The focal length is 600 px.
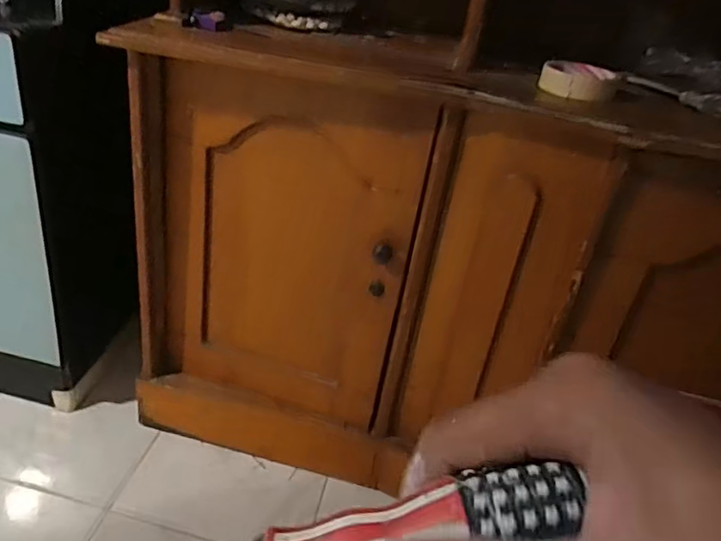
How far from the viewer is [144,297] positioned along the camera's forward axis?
36.40 inches

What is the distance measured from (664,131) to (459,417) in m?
0.542

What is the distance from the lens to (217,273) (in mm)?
913

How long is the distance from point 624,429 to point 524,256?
0.598m

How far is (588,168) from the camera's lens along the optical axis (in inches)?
26.75

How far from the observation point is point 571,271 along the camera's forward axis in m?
0.728

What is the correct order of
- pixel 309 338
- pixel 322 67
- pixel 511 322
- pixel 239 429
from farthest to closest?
1. pixel 239 429
2. pixel 309 338
3. pixel 511 322
4. pixel 322 67

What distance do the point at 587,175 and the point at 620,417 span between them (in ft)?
1.859

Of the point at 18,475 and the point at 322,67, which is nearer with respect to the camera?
the point at 322,67

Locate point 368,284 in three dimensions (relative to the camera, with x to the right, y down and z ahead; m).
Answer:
(0.010, 0.019, 0.835)

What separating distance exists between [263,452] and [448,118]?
2.085 ft

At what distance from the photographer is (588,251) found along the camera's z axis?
708 mm

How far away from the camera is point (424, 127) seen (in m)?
0.725

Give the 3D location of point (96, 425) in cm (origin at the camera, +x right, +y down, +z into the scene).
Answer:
(-45.7, 26.8, 101.1)

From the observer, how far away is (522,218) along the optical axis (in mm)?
717

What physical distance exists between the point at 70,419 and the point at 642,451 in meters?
1.044

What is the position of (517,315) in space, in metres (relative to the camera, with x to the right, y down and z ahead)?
(0.200, 0.057, 0.784)

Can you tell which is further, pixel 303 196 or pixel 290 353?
pixel 290 353

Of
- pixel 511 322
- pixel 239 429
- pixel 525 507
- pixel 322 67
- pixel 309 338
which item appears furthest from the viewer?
pixel 239 429

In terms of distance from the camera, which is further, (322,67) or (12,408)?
(12,408)

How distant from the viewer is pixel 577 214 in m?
0.707

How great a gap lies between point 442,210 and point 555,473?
602mm

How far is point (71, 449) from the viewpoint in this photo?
3.199 feet
